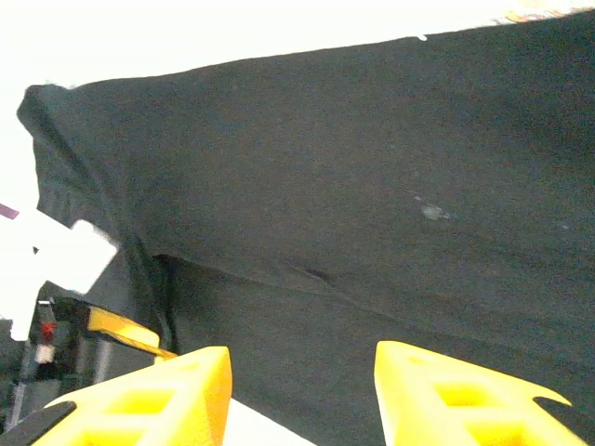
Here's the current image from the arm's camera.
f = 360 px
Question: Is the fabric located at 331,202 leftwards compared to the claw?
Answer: nope

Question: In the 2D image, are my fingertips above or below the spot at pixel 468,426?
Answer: above

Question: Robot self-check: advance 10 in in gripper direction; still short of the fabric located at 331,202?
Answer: nope

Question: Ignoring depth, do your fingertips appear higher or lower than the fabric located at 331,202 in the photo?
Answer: lower

